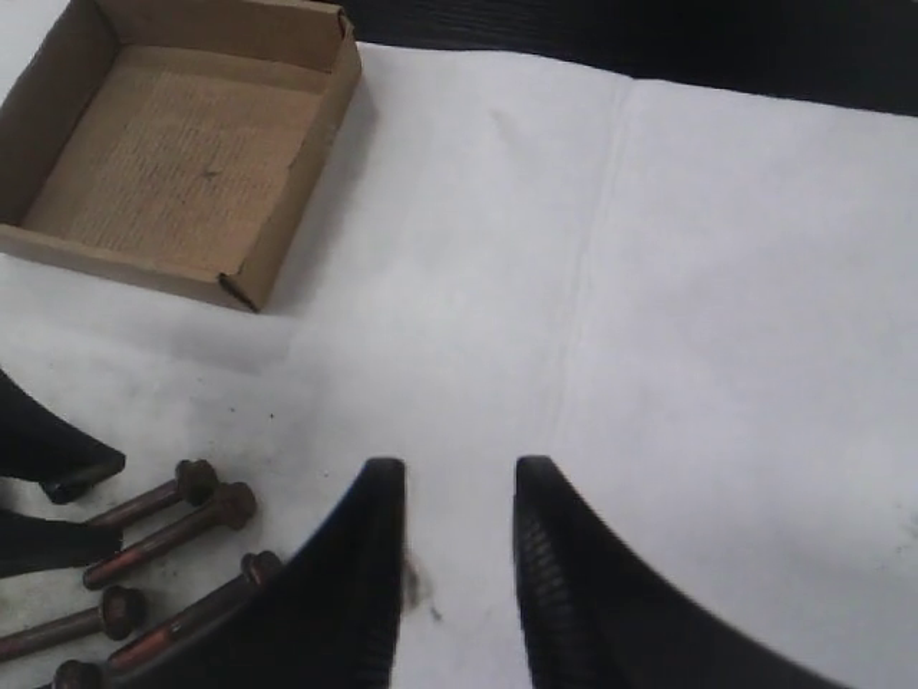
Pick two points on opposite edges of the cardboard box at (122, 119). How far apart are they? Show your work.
True span ≈ 16.4 cm
Edge pixels: (9, 93), (322, 166)
Apparent span = √((322 − 9)² + (166 − 93)²) = 321 px
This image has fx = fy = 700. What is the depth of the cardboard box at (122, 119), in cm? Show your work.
Distance = focal length × true span / apparent span = 700 × 16.4 / 321 = 35.8 cm
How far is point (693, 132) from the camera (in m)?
0.344
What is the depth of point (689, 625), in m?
0.070
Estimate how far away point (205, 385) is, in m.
0.325
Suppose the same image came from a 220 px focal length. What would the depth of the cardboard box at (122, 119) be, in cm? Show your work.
Distance = focal length × true span / apparent span = 220 × 16.4 / 321 = 11.2 cm
